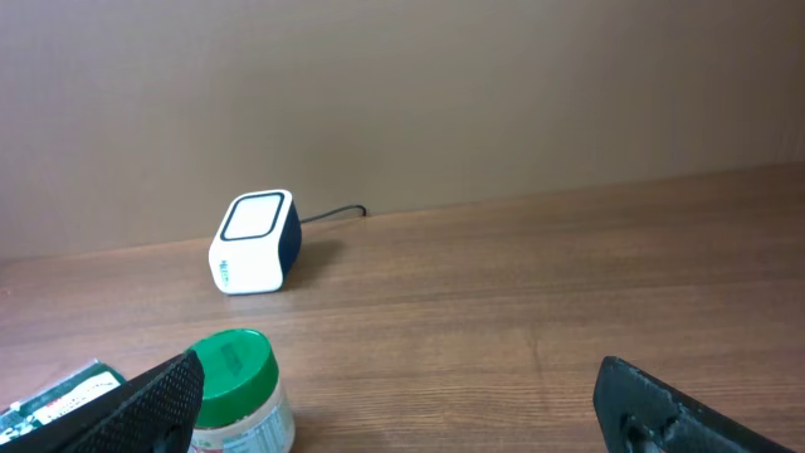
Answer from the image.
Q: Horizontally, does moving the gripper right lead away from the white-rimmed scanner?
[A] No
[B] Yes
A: B
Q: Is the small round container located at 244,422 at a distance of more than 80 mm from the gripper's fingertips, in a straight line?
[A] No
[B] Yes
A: B
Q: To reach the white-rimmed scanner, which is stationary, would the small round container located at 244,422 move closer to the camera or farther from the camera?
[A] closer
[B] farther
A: B
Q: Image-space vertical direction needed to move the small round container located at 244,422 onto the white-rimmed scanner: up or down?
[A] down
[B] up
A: B
